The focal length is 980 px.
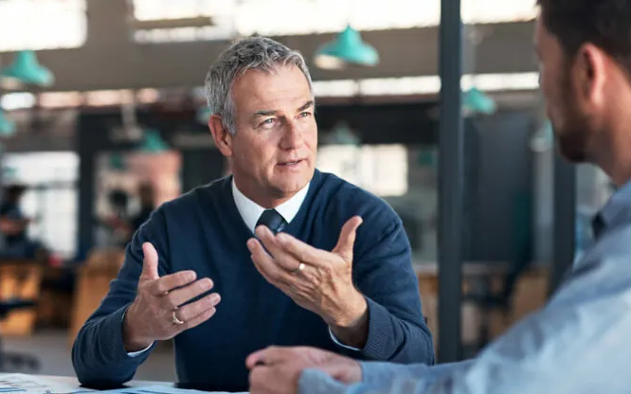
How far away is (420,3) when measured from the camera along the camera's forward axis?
10308 mm

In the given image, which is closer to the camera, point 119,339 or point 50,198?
point 119,339

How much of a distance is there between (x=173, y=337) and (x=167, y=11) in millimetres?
9639

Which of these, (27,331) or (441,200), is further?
(27,331)

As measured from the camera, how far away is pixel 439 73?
3789mm

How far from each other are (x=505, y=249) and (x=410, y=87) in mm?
8589

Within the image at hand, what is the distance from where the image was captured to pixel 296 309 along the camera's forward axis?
2075 mm

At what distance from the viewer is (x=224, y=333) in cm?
208

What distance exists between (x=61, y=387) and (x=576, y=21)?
1.13 metres

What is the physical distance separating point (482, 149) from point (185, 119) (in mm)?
11925

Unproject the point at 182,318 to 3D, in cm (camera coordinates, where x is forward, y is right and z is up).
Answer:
(170, -23, -21)

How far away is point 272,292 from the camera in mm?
2100

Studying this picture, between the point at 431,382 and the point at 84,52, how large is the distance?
12.3m

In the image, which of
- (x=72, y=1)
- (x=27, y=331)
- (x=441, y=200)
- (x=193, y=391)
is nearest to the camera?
(x=193, y=391)

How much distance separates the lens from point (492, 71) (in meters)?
6.57

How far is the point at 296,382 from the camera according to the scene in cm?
126

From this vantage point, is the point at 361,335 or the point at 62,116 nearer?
the point at 361,335

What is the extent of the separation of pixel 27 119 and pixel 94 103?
184cm

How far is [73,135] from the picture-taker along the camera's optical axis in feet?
57.8

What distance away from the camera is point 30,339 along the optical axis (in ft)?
39.0

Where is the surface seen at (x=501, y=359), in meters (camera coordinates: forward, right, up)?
(1.00, 0.19, -0.17)

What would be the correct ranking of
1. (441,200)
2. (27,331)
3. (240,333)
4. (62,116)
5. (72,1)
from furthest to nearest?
(62,116) > (27,331) > (72,1) > (441,200) > (240,333)

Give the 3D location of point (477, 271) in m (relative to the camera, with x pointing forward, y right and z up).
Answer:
(4.15, 0.69, -0.32)
